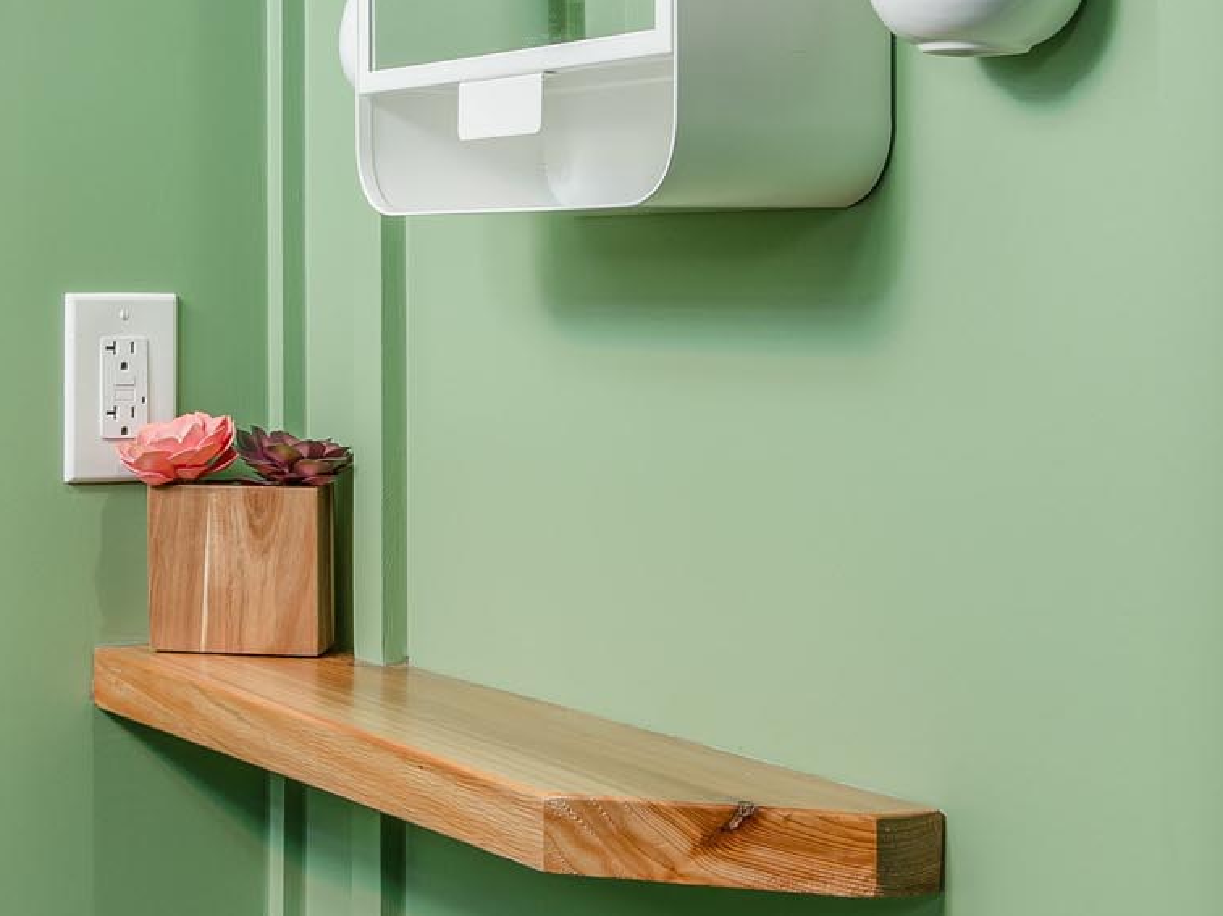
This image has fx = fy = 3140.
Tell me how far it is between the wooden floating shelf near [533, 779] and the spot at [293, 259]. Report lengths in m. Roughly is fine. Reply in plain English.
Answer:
The distance is about 0.6 m.
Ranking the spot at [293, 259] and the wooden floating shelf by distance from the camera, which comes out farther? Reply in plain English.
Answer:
It's the spot at [293, 259].
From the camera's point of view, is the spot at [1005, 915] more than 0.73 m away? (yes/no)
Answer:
yes
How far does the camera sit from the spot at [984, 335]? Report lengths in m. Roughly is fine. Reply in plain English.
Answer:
Maybe 1.5 m.
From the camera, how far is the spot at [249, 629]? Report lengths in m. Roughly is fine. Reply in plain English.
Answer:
It's 2.0 m away.
